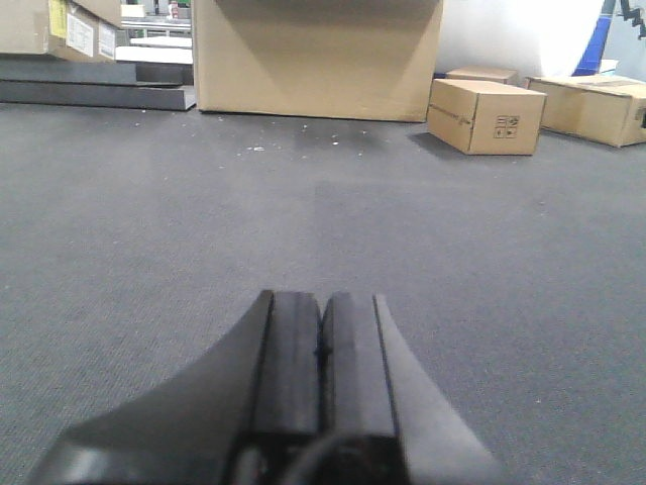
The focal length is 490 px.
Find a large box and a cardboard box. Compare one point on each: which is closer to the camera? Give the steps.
Large box: pixel (308, 58), depth ≈ 91.2 cm
Cardboard box: pixel (480, 116), depth ≈ 74.6 cm
Compare the depths: 74.6 < 91.2
Closer: cardboard box
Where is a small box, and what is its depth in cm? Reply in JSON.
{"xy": [476, 73], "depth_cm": 100.3}
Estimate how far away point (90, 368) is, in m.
0.294
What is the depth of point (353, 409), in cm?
7.8
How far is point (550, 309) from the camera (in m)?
0.381
